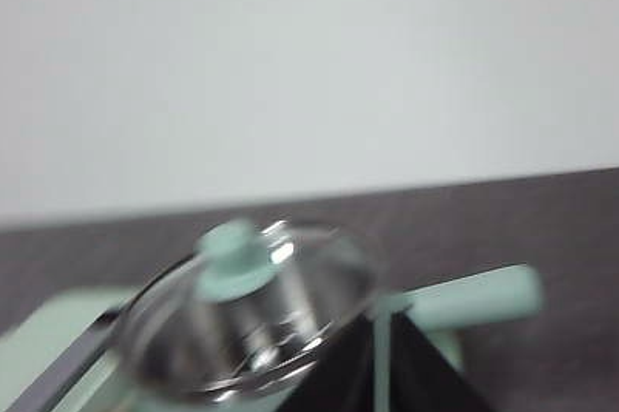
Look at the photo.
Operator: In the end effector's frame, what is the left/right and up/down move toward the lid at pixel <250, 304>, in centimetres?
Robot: 7.1 cm to the left, then 13.8 cm down
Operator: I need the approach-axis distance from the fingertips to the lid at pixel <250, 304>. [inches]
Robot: ~9.1 in
